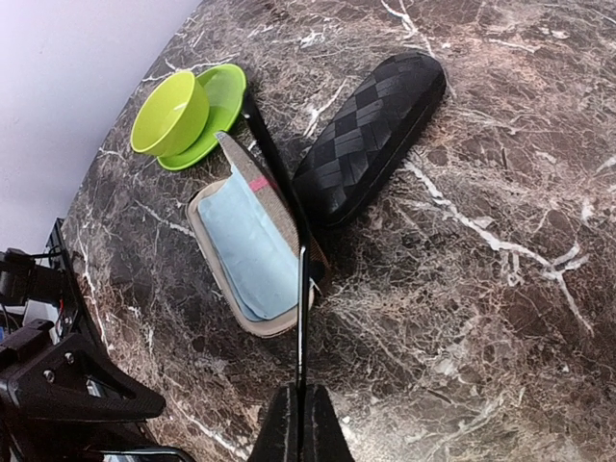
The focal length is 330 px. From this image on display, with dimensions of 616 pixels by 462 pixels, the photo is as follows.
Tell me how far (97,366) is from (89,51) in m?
0.619

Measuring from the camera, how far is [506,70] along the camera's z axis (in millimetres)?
208

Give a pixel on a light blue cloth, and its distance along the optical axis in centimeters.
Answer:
[246, 241], 27.0 centimeters

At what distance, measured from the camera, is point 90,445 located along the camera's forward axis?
0.145m

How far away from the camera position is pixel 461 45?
23.5cm

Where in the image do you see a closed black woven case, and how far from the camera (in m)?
(372,135), 0.210 m

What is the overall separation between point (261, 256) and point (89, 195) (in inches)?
17.60

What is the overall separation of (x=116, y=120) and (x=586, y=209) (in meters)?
0.708

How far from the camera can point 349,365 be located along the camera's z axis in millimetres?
211

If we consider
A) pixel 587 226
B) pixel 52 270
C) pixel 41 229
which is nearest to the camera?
pixel 587 226

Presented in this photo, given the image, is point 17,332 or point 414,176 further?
point 414,176

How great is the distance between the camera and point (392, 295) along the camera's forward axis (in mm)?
212

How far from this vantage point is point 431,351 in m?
0.187

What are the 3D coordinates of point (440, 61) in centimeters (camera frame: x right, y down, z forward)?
(12.2, -14.8, 24.2)

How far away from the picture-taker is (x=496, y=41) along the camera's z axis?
0.219 meters

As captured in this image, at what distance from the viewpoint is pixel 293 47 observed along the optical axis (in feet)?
1.130

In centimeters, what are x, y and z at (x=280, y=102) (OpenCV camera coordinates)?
(-1.9, -13.3, 32.3)

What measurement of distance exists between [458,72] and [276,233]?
0.200 m

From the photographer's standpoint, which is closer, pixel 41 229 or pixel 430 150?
pixel 430 150
